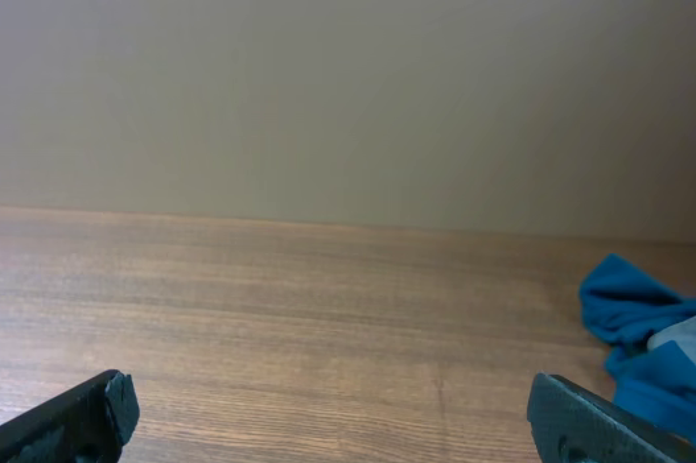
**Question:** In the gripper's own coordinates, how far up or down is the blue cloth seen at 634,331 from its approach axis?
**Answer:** Down by 16 centimetres.

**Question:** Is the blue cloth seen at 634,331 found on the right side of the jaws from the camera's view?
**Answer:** Yep.

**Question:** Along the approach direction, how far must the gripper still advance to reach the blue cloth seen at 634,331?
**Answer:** 23 centimetres.

